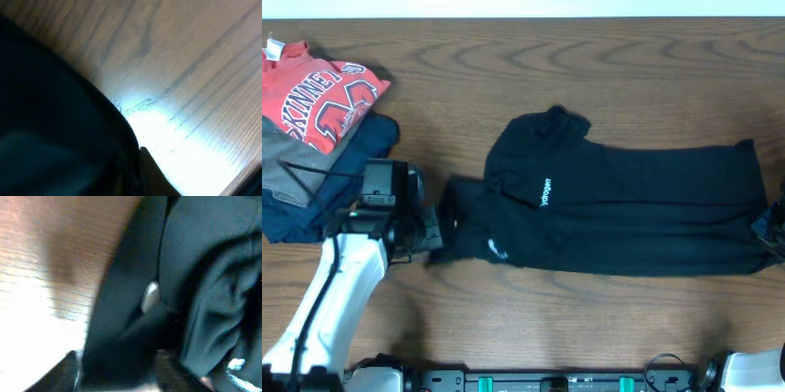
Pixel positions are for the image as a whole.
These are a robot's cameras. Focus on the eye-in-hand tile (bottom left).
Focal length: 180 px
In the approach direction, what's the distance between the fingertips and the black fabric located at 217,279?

0.075 m

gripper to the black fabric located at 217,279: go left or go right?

right

